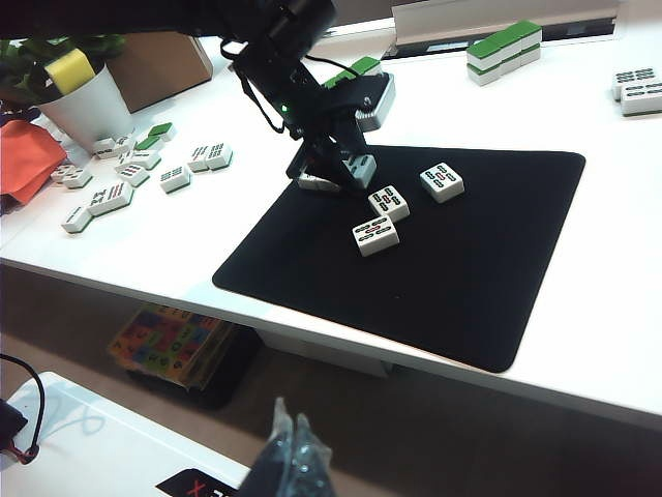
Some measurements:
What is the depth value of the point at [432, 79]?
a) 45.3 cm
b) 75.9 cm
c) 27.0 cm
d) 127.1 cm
b
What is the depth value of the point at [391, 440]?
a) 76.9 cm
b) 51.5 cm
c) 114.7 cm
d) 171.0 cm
c
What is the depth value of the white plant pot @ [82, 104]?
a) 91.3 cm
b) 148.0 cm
a
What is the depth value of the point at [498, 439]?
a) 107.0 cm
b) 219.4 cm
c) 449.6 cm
a
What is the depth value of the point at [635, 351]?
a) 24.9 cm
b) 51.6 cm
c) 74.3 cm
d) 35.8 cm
d
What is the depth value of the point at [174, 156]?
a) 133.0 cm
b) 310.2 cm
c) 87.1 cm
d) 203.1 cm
c
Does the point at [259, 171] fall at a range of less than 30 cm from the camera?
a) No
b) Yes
a
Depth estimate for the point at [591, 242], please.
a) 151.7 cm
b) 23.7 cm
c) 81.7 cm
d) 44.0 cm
d
